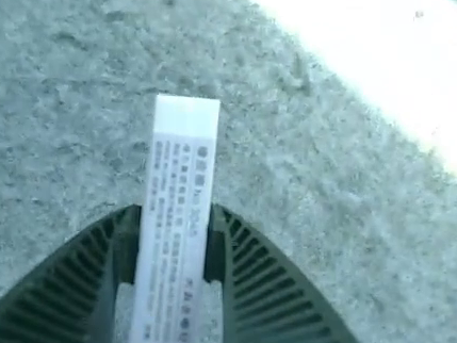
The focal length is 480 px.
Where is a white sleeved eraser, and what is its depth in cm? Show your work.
Location: (183, 182)
Edges: (140, 226), (207, 232)
Size in pixels = √((207 - 140)² + (232 - 226)²) = 67 px
Physical size ≈ 1.7 cm
Depth = focal length · physical size / size in pixels = 480 · 1.7 / 67 = 12.2 cm
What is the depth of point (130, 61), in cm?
19.5
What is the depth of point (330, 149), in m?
0.197
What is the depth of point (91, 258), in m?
0.105
